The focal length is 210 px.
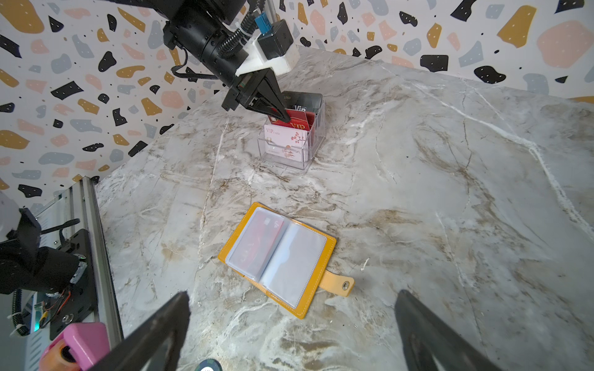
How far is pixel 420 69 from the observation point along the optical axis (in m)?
0.47

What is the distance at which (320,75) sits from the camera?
0.54m

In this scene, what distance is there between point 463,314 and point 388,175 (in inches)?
7.17

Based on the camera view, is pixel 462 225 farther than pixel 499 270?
Yes

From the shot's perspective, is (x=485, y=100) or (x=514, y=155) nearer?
(x=514, y=155)

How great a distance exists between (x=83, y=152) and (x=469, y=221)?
0.85 metres

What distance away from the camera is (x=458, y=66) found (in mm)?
417

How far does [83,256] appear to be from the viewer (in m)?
0.39

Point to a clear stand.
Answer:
[289,151]

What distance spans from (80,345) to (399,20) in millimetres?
749

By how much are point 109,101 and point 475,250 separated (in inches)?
31.95

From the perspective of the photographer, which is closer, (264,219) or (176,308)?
(176,308)

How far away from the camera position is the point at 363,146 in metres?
0.38

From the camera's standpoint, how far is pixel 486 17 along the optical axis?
348mm

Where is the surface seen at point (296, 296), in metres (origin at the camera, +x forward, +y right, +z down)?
(0.264, 0.005, 0.134)

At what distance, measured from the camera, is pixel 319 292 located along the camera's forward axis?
265 millimetres

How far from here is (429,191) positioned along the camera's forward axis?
29.8 cm

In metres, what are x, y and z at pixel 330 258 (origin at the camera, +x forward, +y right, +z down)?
(0.284, 0.051, 0.097)
